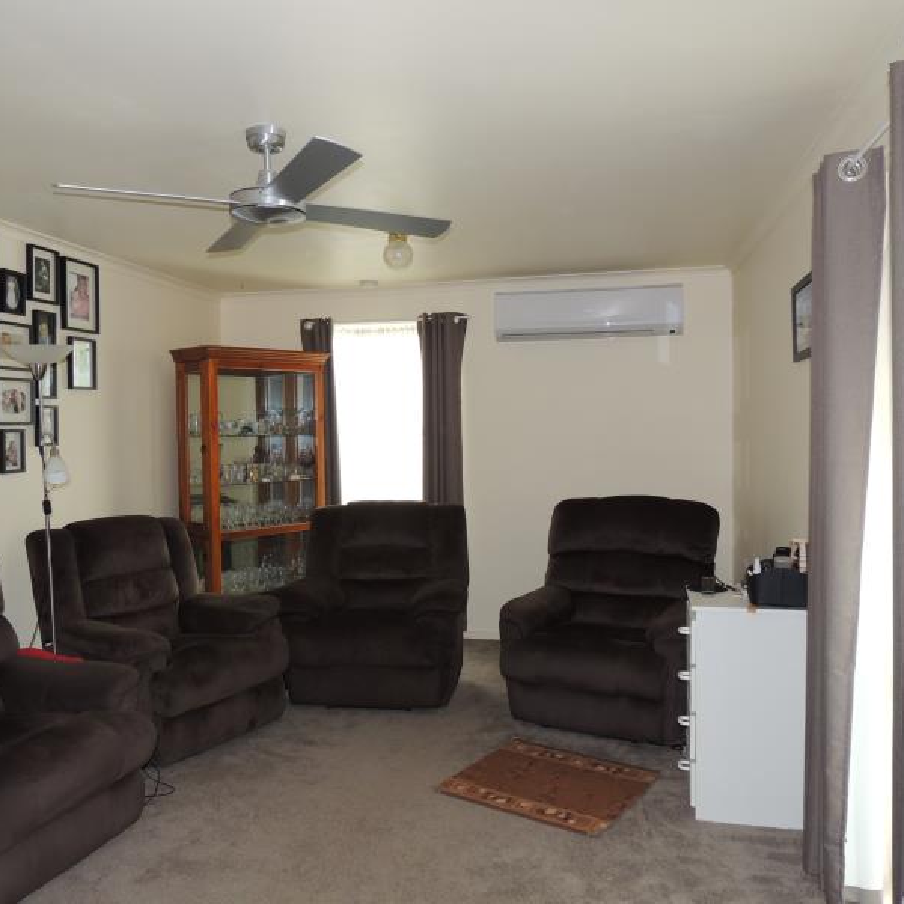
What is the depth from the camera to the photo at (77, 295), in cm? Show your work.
Opposite edges: (80, 260), (80, 332)
Actual size across the line of sight ≈ 37.1 cm
Size in pixels = 332 − 260 = 72 px
Focal length ≈ 840 px
Distance from the camera = focal length × actual size / size in pixels = 840 × 37.1 / 72 = 432.8 cm
